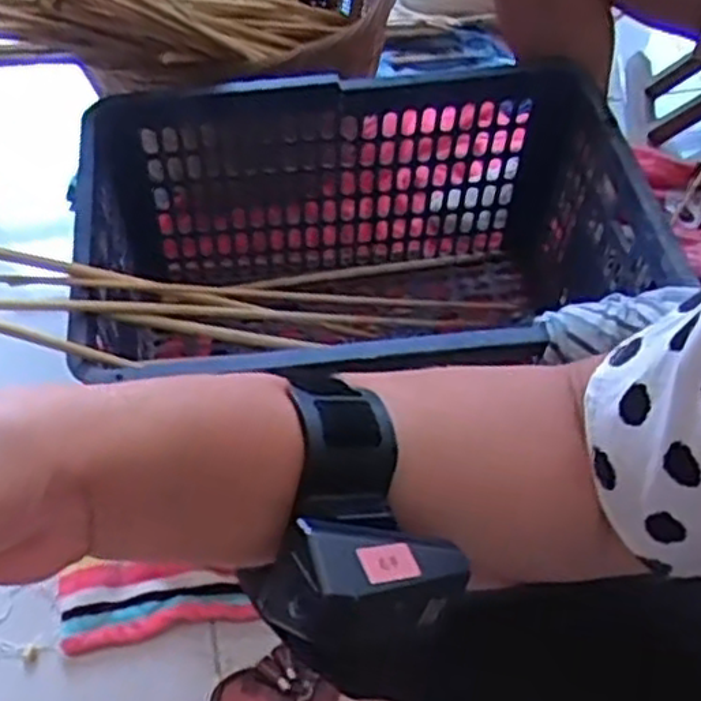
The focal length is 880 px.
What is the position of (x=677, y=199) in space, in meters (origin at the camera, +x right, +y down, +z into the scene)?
(0.413, -0.191, 1.119)

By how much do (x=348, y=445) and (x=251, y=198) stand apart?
2.161 ft

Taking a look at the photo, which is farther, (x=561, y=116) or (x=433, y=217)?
(x=433, y=217)

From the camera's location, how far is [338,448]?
30.3cm

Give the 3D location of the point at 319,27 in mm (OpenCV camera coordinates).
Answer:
(-37, -384, 1034)

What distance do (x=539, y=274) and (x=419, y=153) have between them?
22.6cm

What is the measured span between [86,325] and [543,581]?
1.406 feet

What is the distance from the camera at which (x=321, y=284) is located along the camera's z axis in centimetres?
101.8

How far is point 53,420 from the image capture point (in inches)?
10.06

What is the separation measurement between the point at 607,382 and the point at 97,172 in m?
0.555

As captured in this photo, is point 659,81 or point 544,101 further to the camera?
point 659,81

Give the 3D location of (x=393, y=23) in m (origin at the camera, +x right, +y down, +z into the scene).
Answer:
(0.063, -0.478, 1.274)

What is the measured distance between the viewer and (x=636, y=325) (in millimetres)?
657

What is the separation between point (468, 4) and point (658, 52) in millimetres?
304

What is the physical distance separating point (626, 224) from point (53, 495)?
0.634m

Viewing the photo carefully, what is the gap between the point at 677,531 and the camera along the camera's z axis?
0.334 meters

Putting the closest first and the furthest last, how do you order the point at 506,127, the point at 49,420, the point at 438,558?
the point at 49,420, the point at 438,558, the point at 506,127

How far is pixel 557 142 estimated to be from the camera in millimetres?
908

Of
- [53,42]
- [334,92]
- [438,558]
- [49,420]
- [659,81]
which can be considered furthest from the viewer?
[659,81]

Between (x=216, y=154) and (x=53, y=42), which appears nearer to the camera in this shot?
(x=53, y=42)

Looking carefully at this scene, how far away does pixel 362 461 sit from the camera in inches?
12.07

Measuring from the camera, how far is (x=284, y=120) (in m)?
0.844

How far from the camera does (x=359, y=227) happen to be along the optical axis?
984 millimetres
